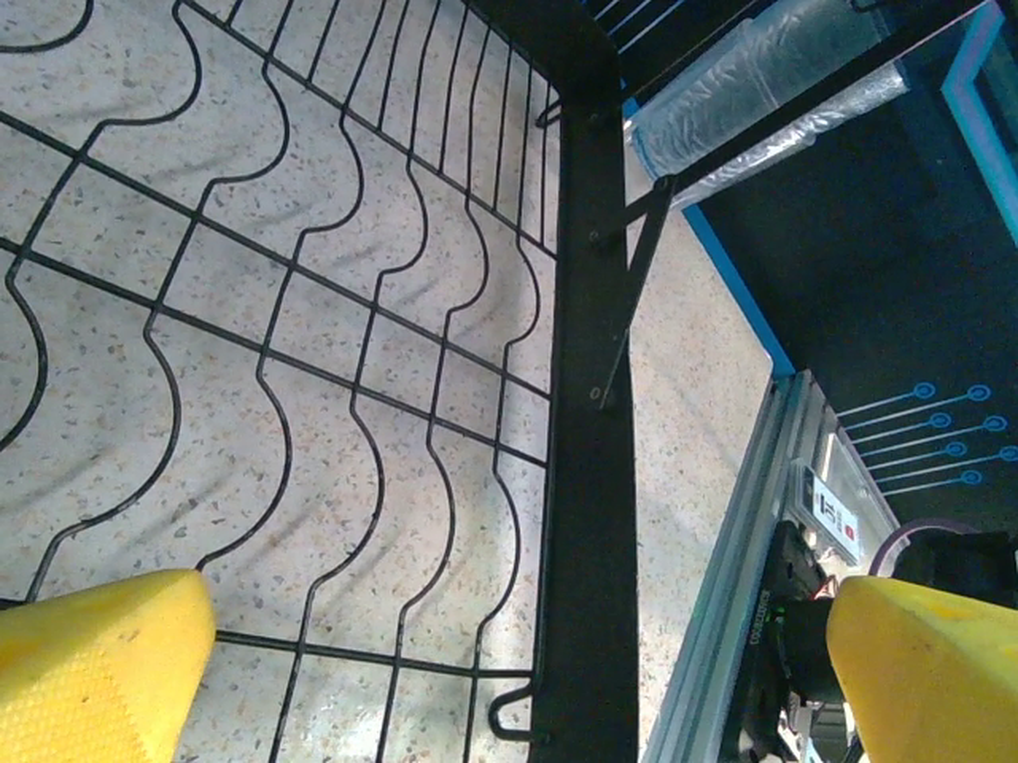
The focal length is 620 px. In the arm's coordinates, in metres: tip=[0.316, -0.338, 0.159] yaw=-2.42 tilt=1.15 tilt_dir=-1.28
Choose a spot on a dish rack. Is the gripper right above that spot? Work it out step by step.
Dish rack: pixel (323, 285)
Going straight down, the gripper lands at: (192, 659)
Error right in the image ~ 0.015 m
Error up in the image ~ 0.148 m
Image right, in the arm's axes = (cos(yaw), sin(yaw)) = (cos(-2.42), sin(-2.42)) = (-0.751, -0.661)
Image up, in the arm's axes = (-sin(yaw), cos(yaw)) = (0.661, -0.751)
Move = error right * image right + error up * image up = 0.015 * (-0.751, -0.661) + 0.148 * (0.661, -0.751) = (0.087, -0.121) m
Target = tip + move = (0.316, -0.338) + (0.087, -0.121) = (0.403, -0.459) m
Length of the move = sqrt(0.087**2 + (-0.121)**2) = 0.149 m
Lined up (within 0.02 m)? 0.149 >= 0.02, so no
